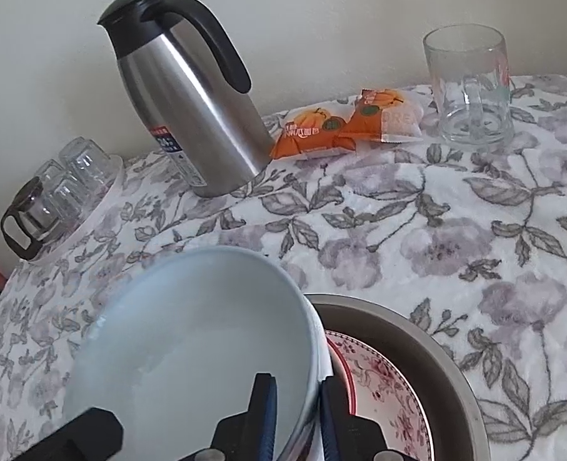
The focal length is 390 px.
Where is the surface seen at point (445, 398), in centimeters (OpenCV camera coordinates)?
(8.2, 8.3, 16.8)

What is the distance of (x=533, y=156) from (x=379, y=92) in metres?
0.190

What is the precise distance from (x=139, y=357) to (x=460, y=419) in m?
0.161

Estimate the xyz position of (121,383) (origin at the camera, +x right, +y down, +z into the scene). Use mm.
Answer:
(-77, 69, 159)

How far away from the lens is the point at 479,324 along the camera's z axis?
0.787 ft

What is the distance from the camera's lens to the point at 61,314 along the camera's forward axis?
0.464 m

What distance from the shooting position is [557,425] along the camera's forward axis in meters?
0.169

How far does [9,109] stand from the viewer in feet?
2.248

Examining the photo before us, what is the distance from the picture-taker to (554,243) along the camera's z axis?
0.251 m

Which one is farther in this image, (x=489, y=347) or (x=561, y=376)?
(x=489, y=347)

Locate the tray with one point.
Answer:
(448, 376)

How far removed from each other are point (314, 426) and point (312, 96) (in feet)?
1.762

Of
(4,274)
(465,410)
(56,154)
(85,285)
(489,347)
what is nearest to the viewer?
(465,410)

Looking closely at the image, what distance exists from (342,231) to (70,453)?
29.6cm

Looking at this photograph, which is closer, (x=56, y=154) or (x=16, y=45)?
(x=16, y=45)

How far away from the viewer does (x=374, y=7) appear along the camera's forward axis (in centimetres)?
44.7

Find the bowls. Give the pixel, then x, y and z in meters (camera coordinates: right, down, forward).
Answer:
[197, 344], at (-0.041, 0.053, 0.172)

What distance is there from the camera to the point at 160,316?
0.577 ft

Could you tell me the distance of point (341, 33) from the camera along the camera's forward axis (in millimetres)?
488

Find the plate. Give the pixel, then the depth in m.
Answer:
(386,395), 0.197 m
